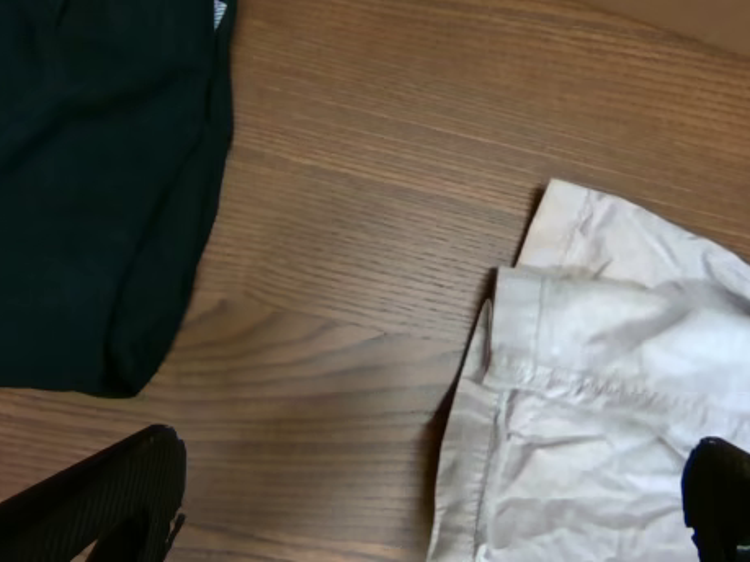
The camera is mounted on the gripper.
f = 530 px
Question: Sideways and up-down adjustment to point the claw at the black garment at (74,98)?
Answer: 18 cm to the left, 3 cm up

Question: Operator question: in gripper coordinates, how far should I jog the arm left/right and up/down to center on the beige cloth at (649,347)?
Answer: 13 cm to the right, 11 cm down

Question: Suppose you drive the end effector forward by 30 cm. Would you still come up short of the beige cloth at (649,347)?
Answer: no

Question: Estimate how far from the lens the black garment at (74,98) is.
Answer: 26 cm

